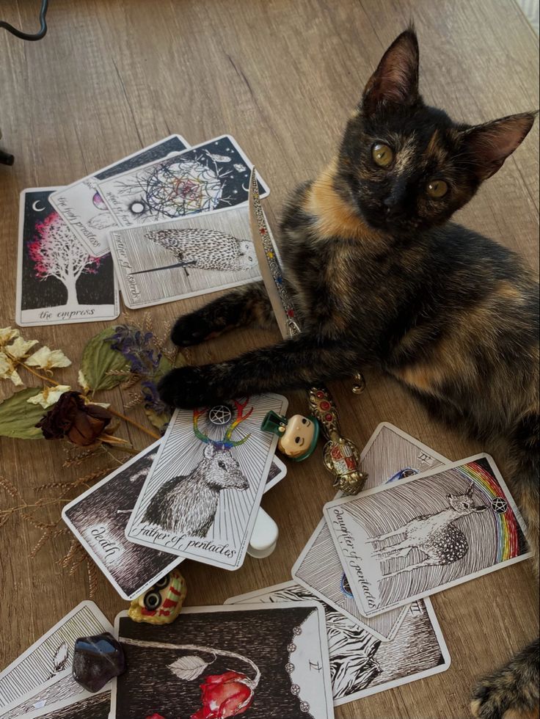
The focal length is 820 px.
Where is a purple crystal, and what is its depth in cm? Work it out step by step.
Position in the image: (97, 660)
Edges: (81, 686), (112, 635)
Size in the image = sqrt((112 - 81)**2 + (686 - 635)**2) = 60 px
True size ~ 3.3 cm
Depth = focal length * true size / size in the image = 820 * 3.3 / 60 = 45.1 cm
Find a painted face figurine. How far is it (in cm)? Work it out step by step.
Position in the image: (160, 600)
Edges: (133, 621), (185, 579)
Size in the image = sqrt((185 - 133)**2 + (621 - 579)**2) = 67 px
True size ~ 3.8 cm
Depth = focal length * true size / size in the image = 820 * 3.8 / 67 = 46.5 cm
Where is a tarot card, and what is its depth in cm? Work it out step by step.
Position in the image: (366, 650)
Edges: (225, 601), (447, 668)
Size in the image = sqrt((447 - 225)**2 + (668 - 601)**2) = 232 px
True size ~ 13.7 cm
Depth = focal length * true size / size in the image = 820 * 13.7 / 232 = 48.4 cm
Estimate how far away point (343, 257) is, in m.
0.51
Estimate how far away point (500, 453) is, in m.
0.54
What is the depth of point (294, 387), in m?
0.52
